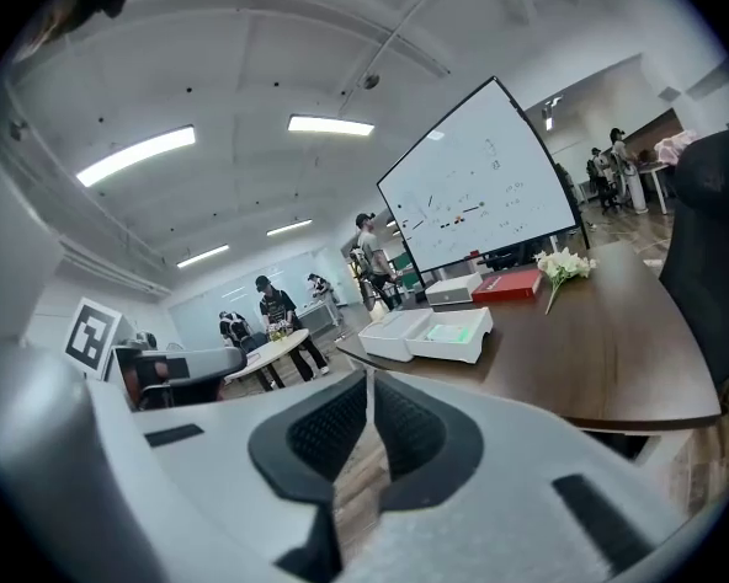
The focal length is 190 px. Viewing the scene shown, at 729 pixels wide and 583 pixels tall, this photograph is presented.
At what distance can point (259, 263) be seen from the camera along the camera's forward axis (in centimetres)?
472.5

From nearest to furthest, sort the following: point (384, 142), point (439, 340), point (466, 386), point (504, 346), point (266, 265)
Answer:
point (466, 386) → point (504, 346) → point (439, 340) → point (384, 142) → point (266, 265)

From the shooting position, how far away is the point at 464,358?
0.39m

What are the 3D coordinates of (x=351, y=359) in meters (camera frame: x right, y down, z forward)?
(-0.068, 0.360, 0.949)

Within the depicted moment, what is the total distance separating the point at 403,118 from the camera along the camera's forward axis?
2537mm

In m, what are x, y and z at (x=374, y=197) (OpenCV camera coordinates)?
(0.240, -2.201, 4.014)

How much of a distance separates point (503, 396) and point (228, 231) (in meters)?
5.89

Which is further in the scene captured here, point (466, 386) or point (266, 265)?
point (266, 265)

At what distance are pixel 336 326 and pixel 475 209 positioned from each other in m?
4.30

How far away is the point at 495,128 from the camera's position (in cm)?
63.9

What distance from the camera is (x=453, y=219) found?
3.656 feet

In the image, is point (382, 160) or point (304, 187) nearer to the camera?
point (382, 160)

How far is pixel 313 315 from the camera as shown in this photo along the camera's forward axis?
4627mm

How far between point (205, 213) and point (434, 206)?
4660mm

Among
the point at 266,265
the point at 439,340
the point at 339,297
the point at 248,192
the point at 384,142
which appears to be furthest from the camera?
the point at 339,297

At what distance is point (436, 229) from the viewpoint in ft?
4.11

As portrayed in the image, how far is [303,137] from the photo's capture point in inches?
106.04

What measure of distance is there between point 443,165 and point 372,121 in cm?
290.1

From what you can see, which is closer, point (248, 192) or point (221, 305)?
point (248, 192)

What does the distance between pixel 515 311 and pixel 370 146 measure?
4.28 m

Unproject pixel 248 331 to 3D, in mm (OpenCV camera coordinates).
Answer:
(-2322, 823, 3360)

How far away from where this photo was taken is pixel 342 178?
4439 millimetres

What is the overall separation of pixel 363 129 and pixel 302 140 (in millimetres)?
1514
